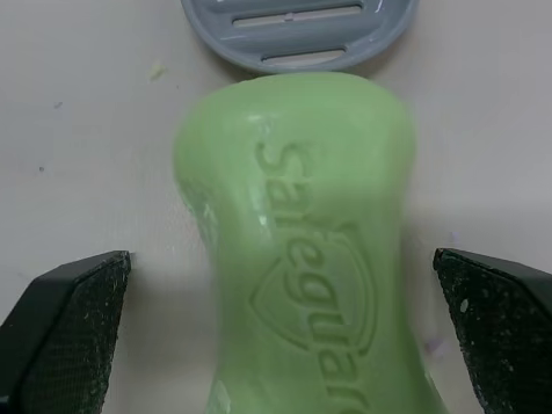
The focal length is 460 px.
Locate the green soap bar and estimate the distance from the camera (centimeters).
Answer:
[309, 302], 8.1 centimeters

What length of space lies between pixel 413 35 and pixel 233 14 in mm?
46

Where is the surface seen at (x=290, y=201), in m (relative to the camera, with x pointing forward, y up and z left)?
(0.083, 0.001, -0.003)

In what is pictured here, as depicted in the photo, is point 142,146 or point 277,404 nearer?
point 277,404

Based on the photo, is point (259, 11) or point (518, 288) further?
point (259, 11)

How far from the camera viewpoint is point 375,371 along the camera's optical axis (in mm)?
81

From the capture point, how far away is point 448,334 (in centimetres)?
10.6

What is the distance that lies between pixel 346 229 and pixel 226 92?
0.038m

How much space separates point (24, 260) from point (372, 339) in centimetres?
8.1

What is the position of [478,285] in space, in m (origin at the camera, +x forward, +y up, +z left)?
(0.085, -0.015, -0.037)

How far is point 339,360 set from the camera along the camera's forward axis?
0.080m

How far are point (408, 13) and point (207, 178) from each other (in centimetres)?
6.4

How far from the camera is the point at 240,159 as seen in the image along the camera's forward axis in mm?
85

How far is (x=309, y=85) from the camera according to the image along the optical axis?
0.304 feet

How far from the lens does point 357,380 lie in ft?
0.261

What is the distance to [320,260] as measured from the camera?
0.267 ft

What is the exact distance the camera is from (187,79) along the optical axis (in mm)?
115
